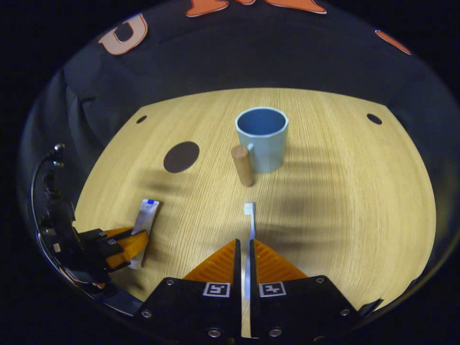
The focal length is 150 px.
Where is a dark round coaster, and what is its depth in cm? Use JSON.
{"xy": [181, 156], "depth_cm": 32.6}
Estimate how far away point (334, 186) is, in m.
0.234
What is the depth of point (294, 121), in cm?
33.2
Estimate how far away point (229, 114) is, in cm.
38.5
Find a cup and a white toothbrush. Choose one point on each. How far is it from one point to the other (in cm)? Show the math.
Cup: at (262, 139), depth: about 19.7 cm
White toothbrush: at (250, 210), depth: about 23.5 cm
Difference in the image plane: about 11.7 cm
Depth difference = 23.5 - 19.7 = 3.8 cm
Distance = sqrt(difference in the image plane^2 + depth difference^2) = sqrt(11.7^2 + 3.8^2) = 12.3 cm
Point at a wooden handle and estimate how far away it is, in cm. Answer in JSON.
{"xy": [242, 165], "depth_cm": 19.6}
